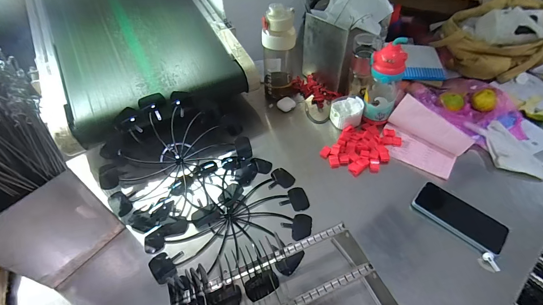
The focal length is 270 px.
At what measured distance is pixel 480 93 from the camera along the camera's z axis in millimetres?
728

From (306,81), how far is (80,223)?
0.695 m

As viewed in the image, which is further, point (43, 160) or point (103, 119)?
point (103, 119)

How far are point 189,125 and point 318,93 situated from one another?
391mm

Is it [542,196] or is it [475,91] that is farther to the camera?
[475,91]

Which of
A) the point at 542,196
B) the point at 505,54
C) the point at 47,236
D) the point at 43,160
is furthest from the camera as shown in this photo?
the point at 505,54

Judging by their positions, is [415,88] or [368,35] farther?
[415,88]

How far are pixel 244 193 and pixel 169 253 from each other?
7.50 inches

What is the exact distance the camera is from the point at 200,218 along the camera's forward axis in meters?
0.569

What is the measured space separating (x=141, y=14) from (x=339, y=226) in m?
0.808

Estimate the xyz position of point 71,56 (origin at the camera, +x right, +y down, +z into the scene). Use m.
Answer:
(-0.505, -0.243, 0.687)

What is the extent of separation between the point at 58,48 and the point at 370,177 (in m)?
0.838

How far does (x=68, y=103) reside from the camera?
0.611 m

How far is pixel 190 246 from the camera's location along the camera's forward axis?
20.84 inches

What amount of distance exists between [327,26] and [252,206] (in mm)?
506

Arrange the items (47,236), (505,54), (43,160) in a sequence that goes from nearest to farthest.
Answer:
(43,160) < (47,236) < (505,54)

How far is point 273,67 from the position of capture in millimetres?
908

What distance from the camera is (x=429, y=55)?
0.801 metres

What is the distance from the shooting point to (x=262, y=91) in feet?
2.765

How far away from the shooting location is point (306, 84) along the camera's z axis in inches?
33.90

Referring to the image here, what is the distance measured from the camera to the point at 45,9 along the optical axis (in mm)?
774

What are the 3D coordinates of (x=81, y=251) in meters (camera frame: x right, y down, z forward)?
(-0.350, 0.182, 0.503)

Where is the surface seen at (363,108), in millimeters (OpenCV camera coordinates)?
(236, -113, 697)
